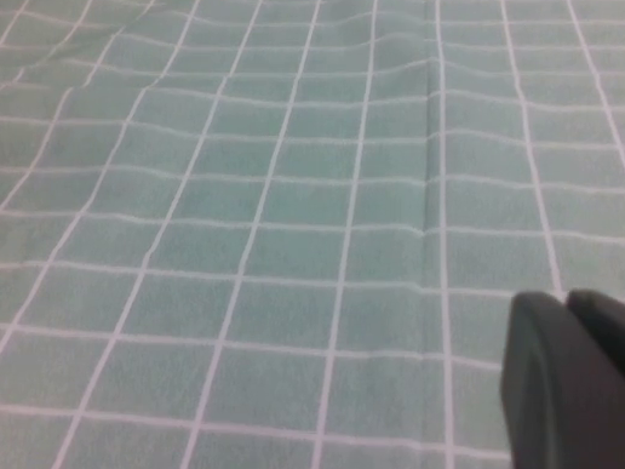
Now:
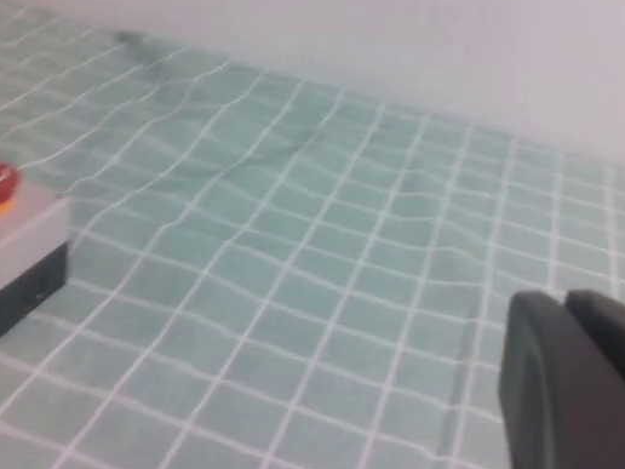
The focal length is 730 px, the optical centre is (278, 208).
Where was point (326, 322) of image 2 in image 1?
[275, 139]
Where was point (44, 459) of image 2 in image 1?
out of view
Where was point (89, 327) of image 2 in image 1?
[9, 207]
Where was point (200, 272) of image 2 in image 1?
[122, 123]
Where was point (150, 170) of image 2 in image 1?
[44, 45]
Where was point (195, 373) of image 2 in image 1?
[140, 220]
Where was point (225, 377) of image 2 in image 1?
[174, 217]
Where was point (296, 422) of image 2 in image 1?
[263, 236]
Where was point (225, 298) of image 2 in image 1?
[157, 142]
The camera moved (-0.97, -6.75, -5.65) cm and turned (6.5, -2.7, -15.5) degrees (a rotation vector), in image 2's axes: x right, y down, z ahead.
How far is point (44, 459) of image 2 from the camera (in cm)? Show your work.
In image 1: out of view, so can't triangulate
Depth by eye ≈ 37.5 cm
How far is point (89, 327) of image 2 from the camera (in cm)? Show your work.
In image 1: (9, 207)
Lens distortion: small
With the camera's turn undone = (9, 207) rotated by (-6.5, 2.7, 15.5) degrees = (46, 222)
Shift in y = 222 - 327 = -105 px
Pixels from centre = 222 - 208 = 14 px
Depth = (focal length * move down - pixels from centre * move ahead) / shift = (730 * (-6.75) - 14 * (-5.65)) / (-105) = (-4927.5 - (-79.1)) / (-105) = -4848.4 / (-105) = 46.2 cm
